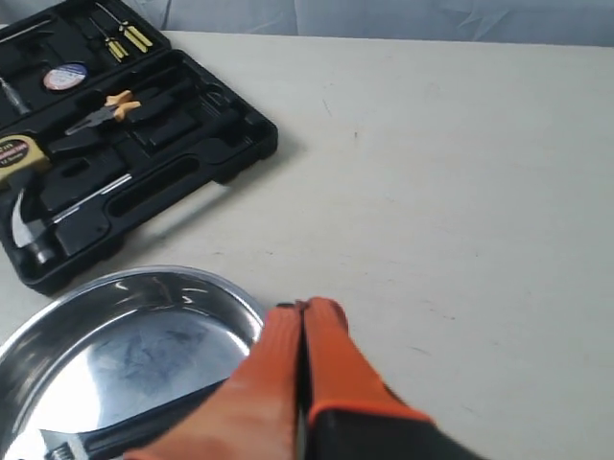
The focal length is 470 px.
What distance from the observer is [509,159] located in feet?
1.582

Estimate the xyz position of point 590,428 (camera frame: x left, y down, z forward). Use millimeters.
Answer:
(-197, 151, 330)

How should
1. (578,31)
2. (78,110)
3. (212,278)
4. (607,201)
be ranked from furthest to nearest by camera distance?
(578,31) → (78,110) → (607,201) → (212,278)

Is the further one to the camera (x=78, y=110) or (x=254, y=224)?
(x=78, y=110)

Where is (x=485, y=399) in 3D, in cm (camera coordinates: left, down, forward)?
(-13.0, 13.7, 34.6)

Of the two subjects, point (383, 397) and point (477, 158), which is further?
point (477, 158)

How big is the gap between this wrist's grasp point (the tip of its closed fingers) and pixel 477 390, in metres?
0.280

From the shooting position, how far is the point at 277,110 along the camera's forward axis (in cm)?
55.3

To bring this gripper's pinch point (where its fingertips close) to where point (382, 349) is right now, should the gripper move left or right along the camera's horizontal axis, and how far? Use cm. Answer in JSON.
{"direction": "right", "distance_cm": 6.1}

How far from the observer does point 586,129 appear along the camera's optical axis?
19.69 inches

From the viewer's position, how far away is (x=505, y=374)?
355mm

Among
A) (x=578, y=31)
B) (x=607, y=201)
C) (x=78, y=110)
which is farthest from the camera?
(x=578, y=31)

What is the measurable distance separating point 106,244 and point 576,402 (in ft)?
1.283

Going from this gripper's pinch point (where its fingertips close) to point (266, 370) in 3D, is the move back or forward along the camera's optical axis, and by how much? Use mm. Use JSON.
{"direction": "back", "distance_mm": 37}

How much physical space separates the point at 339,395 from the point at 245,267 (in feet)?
1.167

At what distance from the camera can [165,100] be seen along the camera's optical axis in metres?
0.528

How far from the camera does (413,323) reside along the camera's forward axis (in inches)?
15.09

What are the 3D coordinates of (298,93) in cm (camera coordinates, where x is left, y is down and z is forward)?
(0.8, -14.1, 56.9)

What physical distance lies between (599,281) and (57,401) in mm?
440

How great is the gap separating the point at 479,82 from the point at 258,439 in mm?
566

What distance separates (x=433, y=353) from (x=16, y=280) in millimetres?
369

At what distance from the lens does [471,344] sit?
0.370 m

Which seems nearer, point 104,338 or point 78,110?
point 104,338

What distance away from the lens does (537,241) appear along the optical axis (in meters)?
0.422

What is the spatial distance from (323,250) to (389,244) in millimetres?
60

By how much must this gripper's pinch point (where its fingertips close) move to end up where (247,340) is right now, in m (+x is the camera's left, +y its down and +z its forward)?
(0.045, 0.071, 0.255)

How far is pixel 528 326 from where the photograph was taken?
0.376 meters
